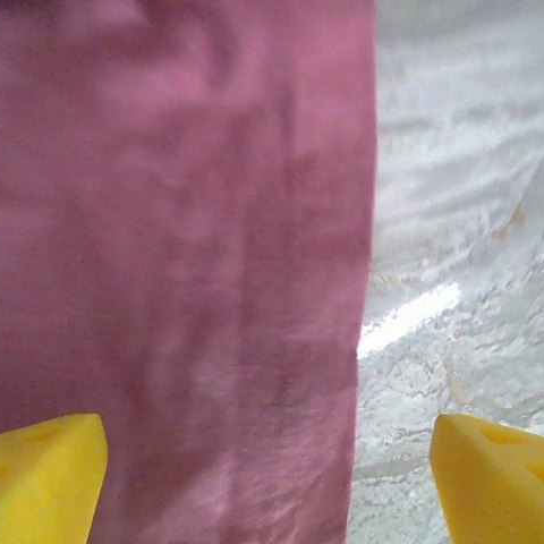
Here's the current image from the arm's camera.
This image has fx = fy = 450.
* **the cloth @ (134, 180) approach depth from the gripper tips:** 4 cm.
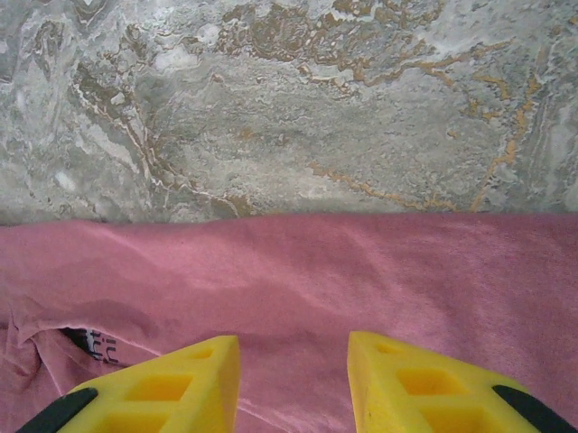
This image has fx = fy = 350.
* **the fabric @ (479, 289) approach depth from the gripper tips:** 4 cm.
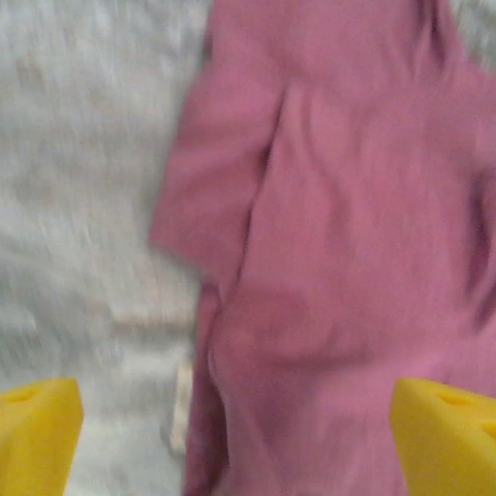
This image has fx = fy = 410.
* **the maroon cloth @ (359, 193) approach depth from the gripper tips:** 16 cm.
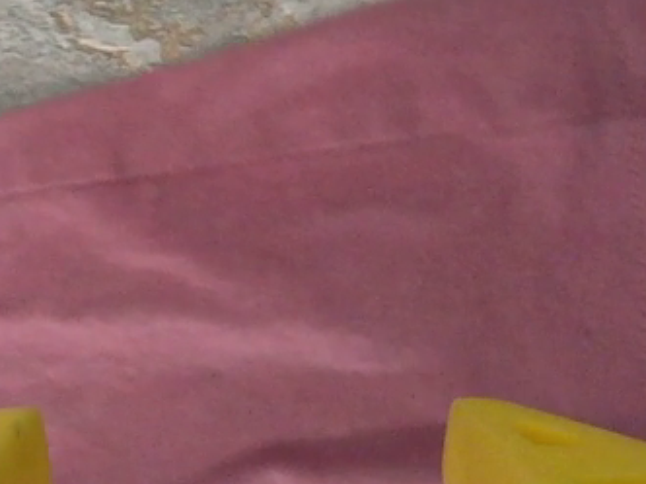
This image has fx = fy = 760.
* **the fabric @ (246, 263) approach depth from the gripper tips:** 7 cm.
